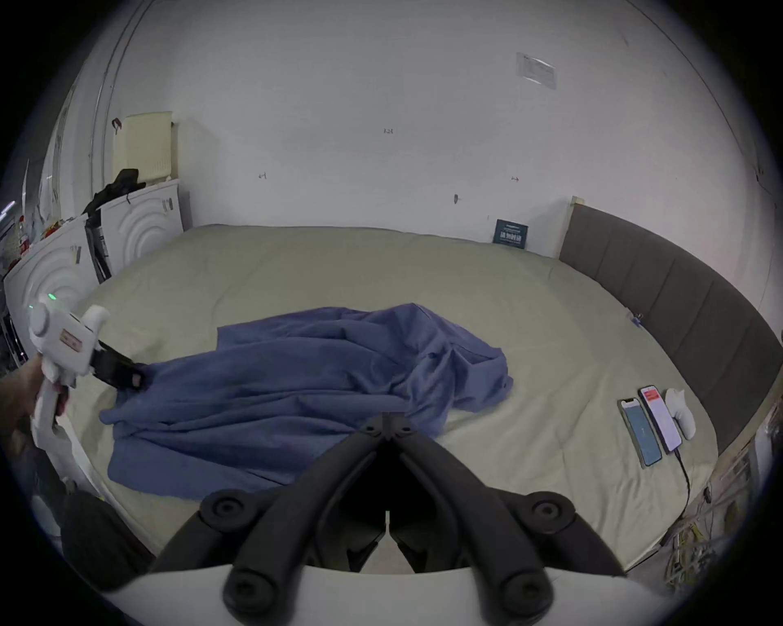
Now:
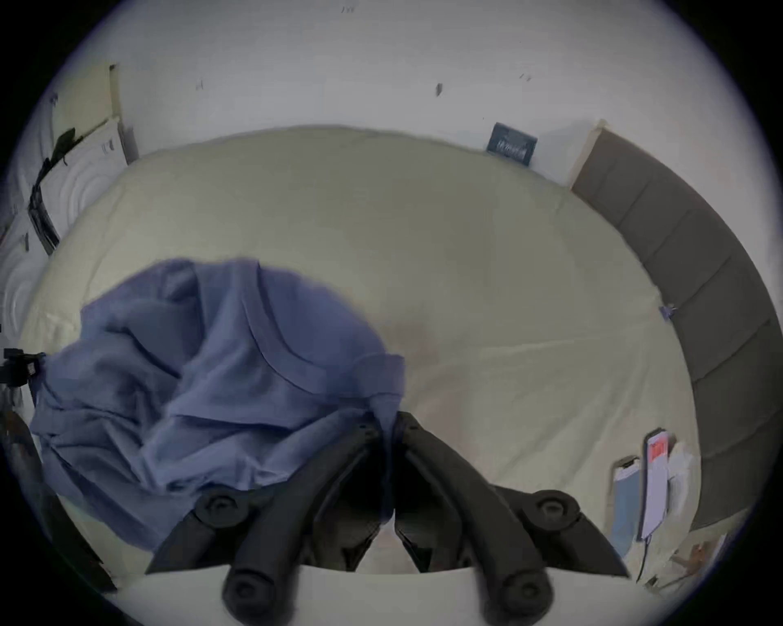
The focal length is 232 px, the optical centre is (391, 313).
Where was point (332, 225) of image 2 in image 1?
[420, 299]
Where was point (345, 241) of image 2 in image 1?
[432, 308]
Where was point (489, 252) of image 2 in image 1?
[510, 311]
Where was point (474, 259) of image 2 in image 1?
[503, 315]
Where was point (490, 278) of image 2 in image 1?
[514, 324]
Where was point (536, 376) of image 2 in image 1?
[551, 366]
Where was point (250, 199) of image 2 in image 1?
[351, 278]
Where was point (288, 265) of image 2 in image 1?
hidden
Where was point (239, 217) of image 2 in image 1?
[352, 289]
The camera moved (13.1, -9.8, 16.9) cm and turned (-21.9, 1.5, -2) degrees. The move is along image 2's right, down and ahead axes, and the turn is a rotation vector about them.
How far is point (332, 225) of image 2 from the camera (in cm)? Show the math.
Match in image 1: (420, 299)
Lens distortion: small
Corrected for the turn = (420, 299) rotated by (21.9, -1.5, 2) degrees = (419, 204)
Shift in x = 419 − 332 = 87 px
Pixels from centre = 419 − 391 = 28 px
Depth = (focal length × move right − pixels from centre × move ahead) / shift = (232 × 13.1 − 28 × 16.9) / 87 = (3039.2 − 473.2) / 87 = 2566 / 87 = 29.5 cm
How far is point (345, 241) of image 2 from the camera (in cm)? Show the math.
Match in image 1: (432, 308)
Lens distortion: small
Corrected for the turn = (432, 308) rotated by (21.9, -1.5, 2) degrees = (431, 216)
Shift in x = 431 − 345 = 86 px
Pixels from centre = 431 − 391 = 40 px
Depth = (focal length × move right − pixels from centre × move ahead) / shift = (232 × 13.1 − 40 × 16.9) / 86 = (3039.2 − 676) / 86 = 2363.2 / 86 = 27.5 cm
